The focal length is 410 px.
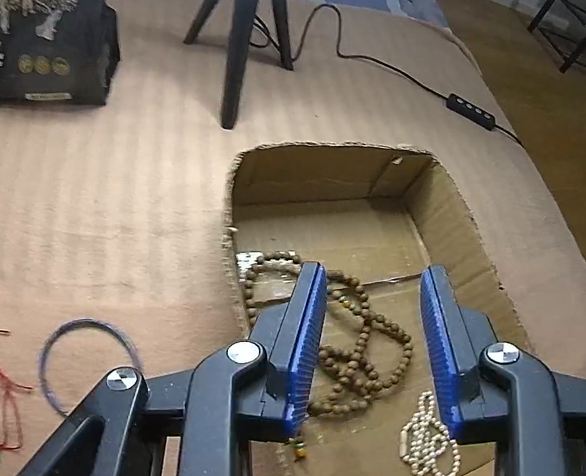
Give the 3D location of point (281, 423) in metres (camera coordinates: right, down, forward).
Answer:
(-0.004, 0.036, 0.074)

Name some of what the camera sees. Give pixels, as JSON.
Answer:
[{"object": "brown wooden bead strand", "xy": [363, 350]}]

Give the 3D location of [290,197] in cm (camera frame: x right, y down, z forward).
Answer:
(-0.2, -3.2, 31.5)

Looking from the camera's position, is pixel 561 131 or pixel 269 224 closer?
pixel 269 224

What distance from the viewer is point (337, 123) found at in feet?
1.30

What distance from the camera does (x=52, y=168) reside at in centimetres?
28.9

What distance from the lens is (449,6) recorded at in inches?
56.00

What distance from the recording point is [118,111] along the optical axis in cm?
33.4

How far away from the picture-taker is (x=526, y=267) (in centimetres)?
35.7

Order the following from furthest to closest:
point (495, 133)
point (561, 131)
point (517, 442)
point (561, 131) > point (495, 133) > point (517, 442)

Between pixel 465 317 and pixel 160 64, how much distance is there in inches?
15.22

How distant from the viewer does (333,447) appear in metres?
0.24

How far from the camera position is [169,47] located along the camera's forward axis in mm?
390

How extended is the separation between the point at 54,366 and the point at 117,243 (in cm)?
10.1

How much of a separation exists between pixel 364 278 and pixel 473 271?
0.08m

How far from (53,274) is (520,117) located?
1.31m

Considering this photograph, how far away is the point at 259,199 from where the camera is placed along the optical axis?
1.010ft

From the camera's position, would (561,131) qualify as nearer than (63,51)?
No
